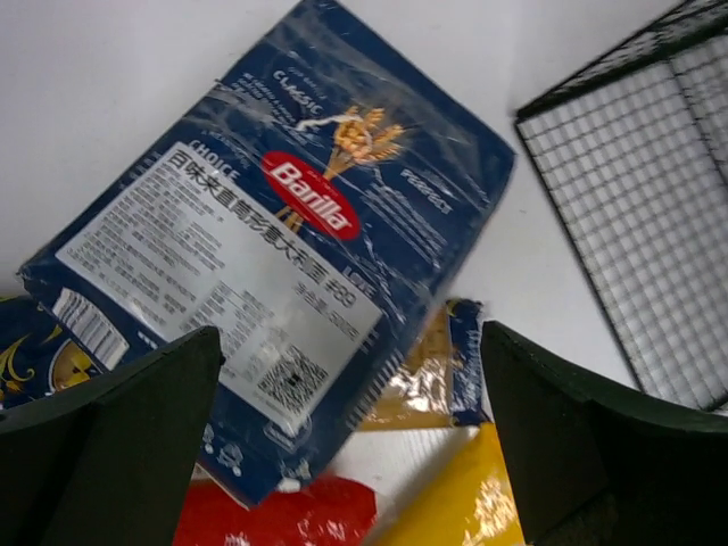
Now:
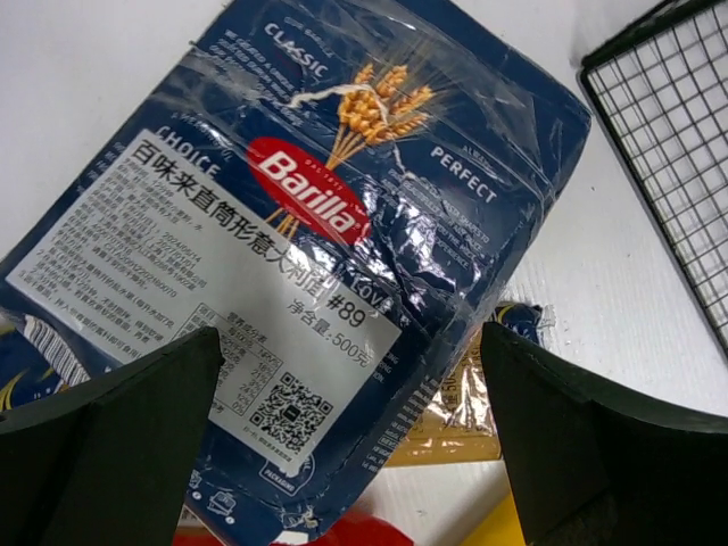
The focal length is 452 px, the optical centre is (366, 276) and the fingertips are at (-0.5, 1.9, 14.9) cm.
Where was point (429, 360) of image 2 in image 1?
[400, 336]
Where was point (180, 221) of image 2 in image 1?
[205, 213]
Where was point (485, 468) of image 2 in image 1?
[433, 434]
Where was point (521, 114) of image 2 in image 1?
[467, 150]
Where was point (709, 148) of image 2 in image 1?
[607, 188]
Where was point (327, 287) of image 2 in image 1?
[324, 272]
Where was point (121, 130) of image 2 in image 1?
[158, 142]
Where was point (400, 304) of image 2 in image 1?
[381, 290]
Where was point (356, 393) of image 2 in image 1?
[347, 362]
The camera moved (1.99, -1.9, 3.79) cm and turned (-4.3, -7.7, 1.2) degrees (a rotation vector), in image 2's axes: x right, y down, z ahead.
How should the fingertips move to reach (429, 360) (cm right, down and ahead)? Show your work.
Same point in image 1: (400, 336)
Lens distortion: small
Corrected for the turn = (400, 336) rotated by (4.3, 7.7, -1.2) degrees = (463, 301)
Shift in y = 301 - 360 = -59 px
Pixels from centre = 301 - 276 = 25 px
Depth = (focal length · move down - pixels from centre · move ahead) / shift = (452 · (-1.9) - 25 · 3.79) / (-59) = (-858.8 - 94.75) / (-59) = -953.55 / (-59) = 16.2 cm
Right of the camera = (x - centre x) · depth / focal length = (429 - 366) · 16.2 / 452 = 2.3 cm
Down from the camera = (y - centre y) · depth / focal length = (360 - 276) · 16.2 / 452 = 3.0 cm
Offset = (right, down, depth) - fingertips = (2.3, 3.0, 16.2) - (-0.5, 1.9, 14.9) = (2.8, 1.1, 1.3) cm
Is that point where the fingertips would close? maybe
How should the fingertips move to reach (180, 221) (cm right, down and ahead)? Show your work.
Same point in image 1: (205, 213)
Lens distortion: small
Corrected for the turn = (205, 213) rotated by (4.3, 7.7, -1.2) degrees = (268, 184)
Shift in x = 268 - 180 = 88 px
Pixels from centre = 268 - 366 = -98 px
Depth = (focal length · move right - pixels from centre · move ahead) / shift = (452 · 1.99 - (-98) · 3.79) / 88 = (899.48 - (-371.42)) / 88 = 1270.9 / 88 = 14.4 cm
Right of the camera = (x - centre x) · depth / focal length = (180 - 366) · 14.4 / 452 = -5.9 cm
Down from the camera = (y - centre y) · depth / focal length = (221 - 276) · 14.4 / 452 = -1.8 cm
Offset = (right, down, depth) - fingertips = (-5.9, -1.8, 14.4) - (-0.5, 1.9, 14.9) = (-5.4, -3.7, -0.5) cm
Is that point where the fingertips would close? no
